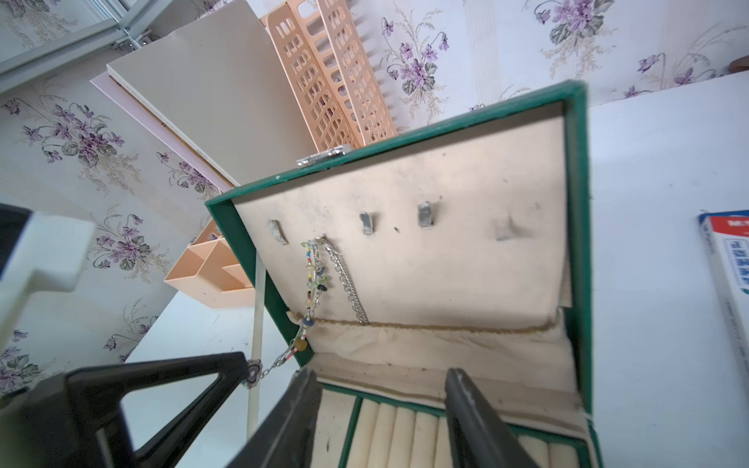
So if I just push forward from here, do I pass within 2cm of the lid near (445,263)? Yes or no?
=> No.
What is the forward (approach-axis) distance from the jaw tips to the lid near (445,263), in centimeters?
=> 7.5
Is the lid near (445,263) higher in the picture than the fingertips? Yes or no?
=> Yes.
